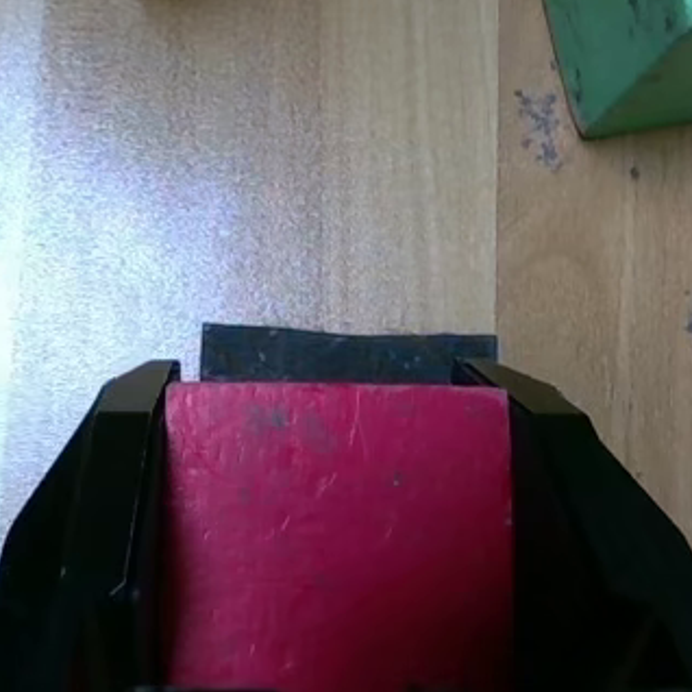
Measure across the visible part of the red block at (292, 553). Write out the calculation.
Real size: about 4.1 cm
Opposite edges: (167, 552), (511, 557)
Size in the image = sqrt((511 - 167)^2 + (557 - 552)^2) = 344 px
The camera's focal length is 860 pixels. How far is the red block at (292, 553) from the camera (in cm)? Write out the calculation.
Distance from the camera = focal length * real size / size in the image = 860 * 4.1 / 344 = 10.2 cm
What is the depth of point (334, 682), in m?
0.099
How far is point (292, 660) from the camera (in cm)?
10.0
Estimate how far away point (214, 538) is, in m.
0.103
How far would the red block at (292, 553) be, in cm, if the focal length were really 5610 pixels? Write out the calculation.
Distance from the camera = focal length * real size / size in the image = 5610 * 4.1 / 344 = 66.9 cm
